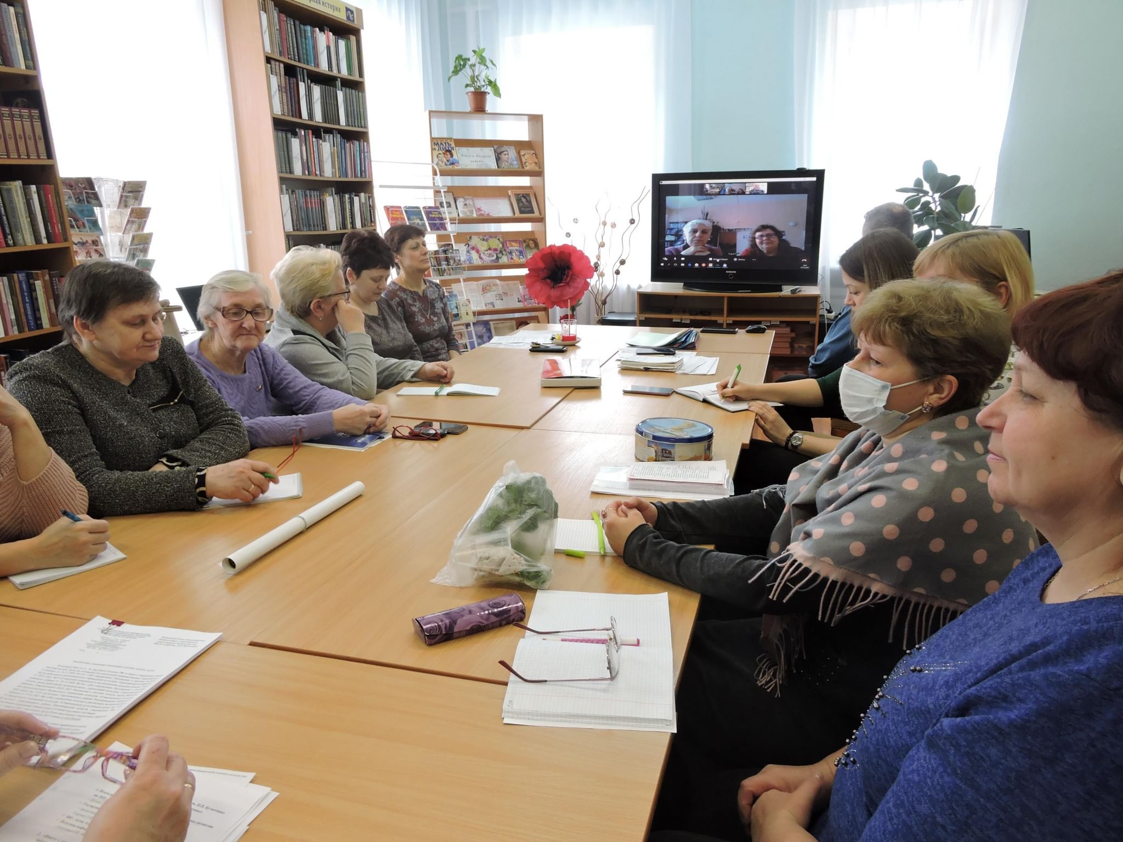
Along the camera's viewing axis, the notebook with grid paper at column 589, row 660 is 1.3 m out.
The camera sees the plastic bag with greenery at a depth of 1.5 m.
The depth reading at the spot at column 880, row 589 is 1.3 m.
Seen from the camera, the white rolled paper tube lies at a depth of 1.7 m.
